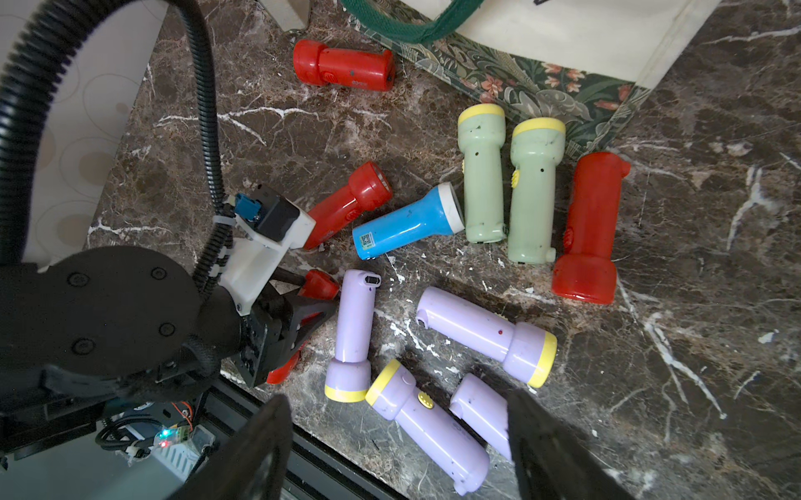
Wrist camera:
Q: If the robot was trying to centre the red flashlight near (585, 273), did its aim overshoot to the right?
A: no
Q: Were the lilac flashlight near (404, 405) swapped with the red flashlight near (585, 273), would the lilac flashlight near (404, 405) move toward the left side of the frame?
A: no
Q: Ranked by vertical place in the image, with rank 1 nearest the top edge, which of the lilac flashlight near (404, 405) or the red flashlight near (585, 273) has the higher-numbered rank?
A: the lilac flashlight
